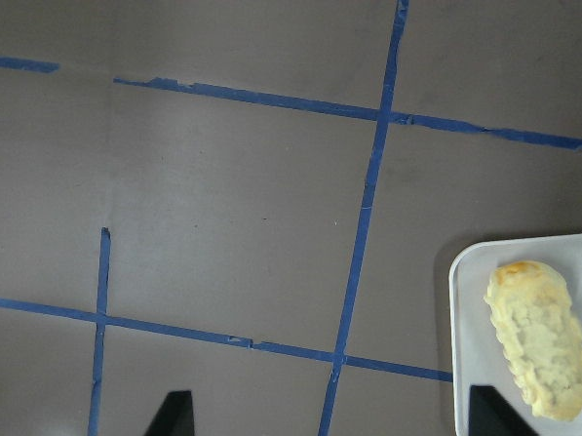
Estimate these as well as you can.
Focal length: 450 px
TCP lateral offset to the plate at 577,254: Right: 0.24 meters
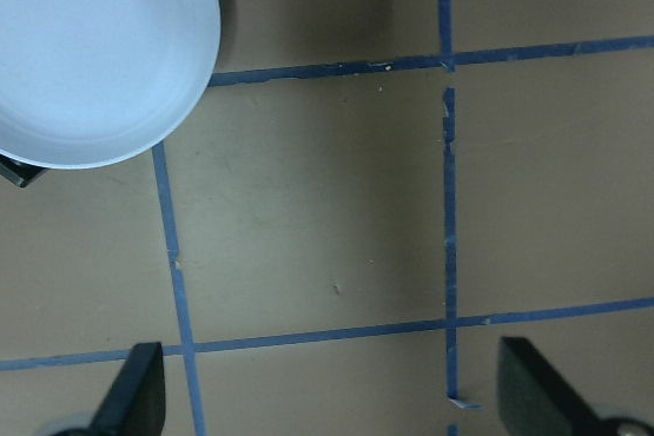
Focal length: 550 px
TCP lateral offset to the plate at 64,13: Left: 0.17 meters
